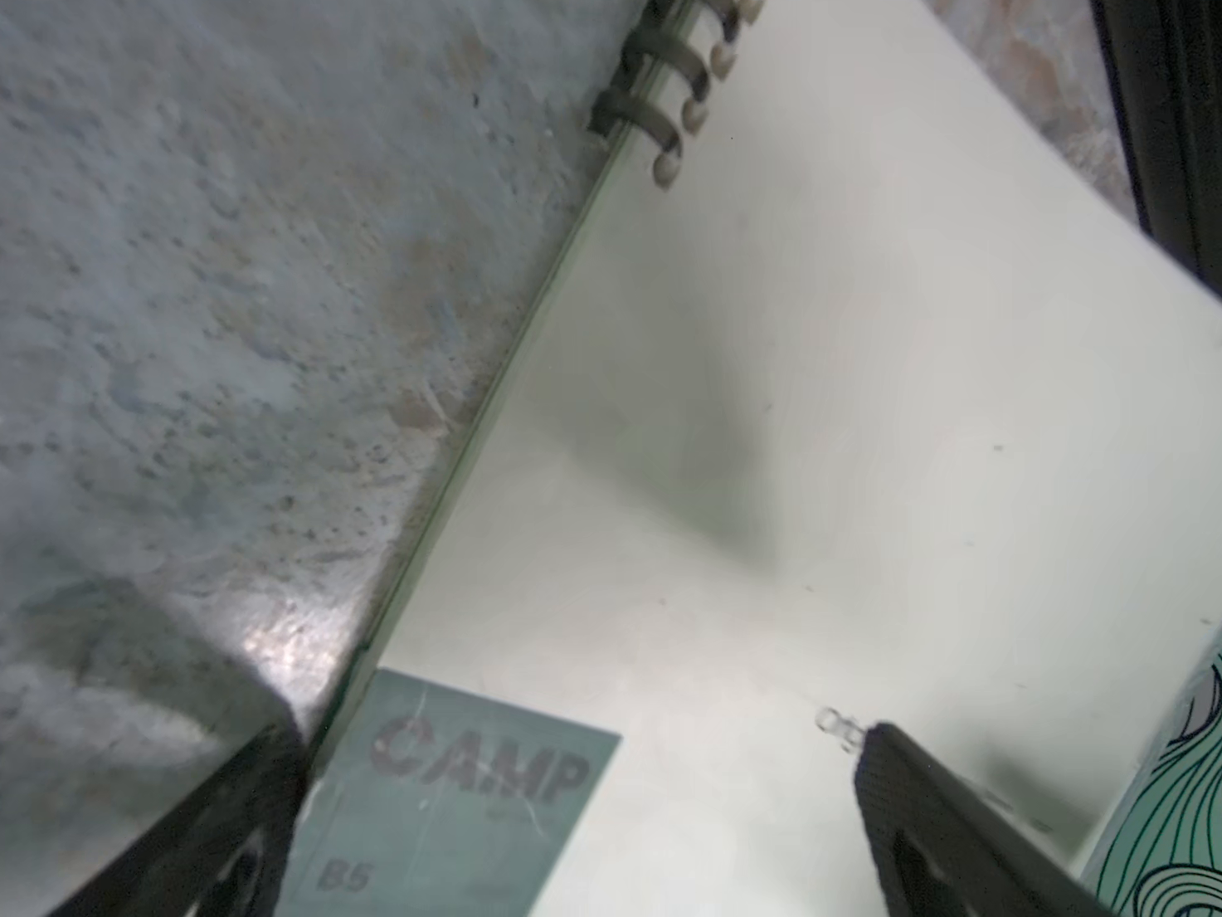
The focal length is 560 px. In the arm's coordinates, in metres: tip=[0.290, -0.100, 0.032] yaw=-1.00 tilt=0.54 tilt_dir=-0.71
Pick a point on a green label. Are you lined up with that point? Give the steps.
Green label: at (466, 790)
Spot straight below the gripper: (536, 676)
Error right in the picture ≈ -0.015 m
Error up in the picture ≈ -0.020 m
Picture right, in the arm's axes = (cos(yaw), sin(yaw)) = (cos(-1.00), sin(-1.00)) = (0.540, -0.841)
Picture up, in the arm's axes = (-sin(yaw), cos(yaw)) = (0.841, 0.540)
Move = error right × picture right + error up × picture up = -0.015 × (0.540, -0.841) + (-0.020) × (0.841, 0.540) = (-0.025, 0.002) m
New position = tip + move = (0.290, -0.100) + (-0.025, 0.002) = (0.265, -0.098) m
Length of the move = √((-0.025)² + 0.002²) = 0.025 m
Lined up (within 0.02 m)? 0.025 ≥ 0.02, so no
